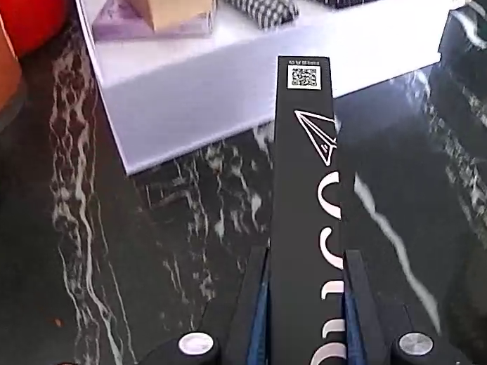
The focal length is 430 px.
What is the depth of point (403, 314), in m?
0.091
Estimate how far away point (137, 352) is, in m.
0.157
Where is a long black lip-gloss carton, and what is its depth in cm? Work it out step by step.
Position in the image: (304, 262)
Opposite edges: (271, 243), (340, 243)
Span in pixels = 340 - 271 = 69 px
Physical span ≈ 1.8 cm
Depth = focal length × physical span / span in pixels = 430 × 1.8 / 69 = 11.2 cm
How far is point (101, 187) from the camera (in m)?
0.212
